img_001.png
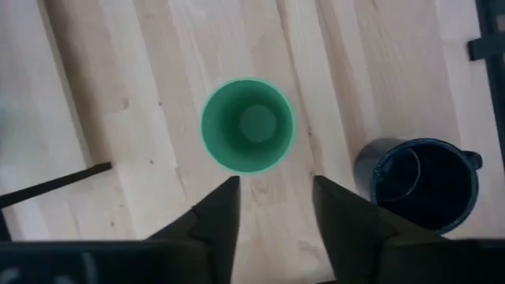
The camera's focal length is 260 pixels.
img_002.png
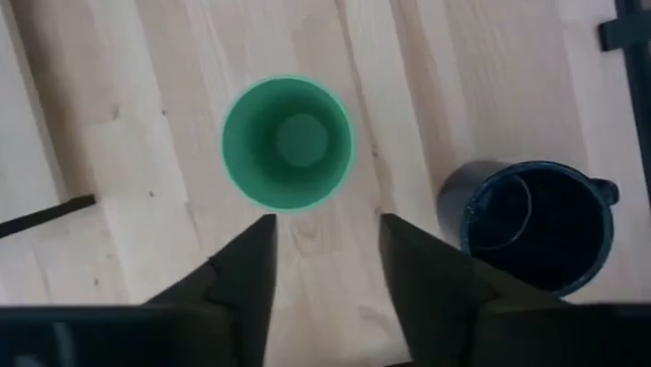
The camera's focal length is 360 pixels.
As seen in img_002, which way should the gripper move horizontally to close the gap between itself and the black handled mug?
Right.
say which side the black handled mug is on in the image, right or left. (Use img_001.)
Right.
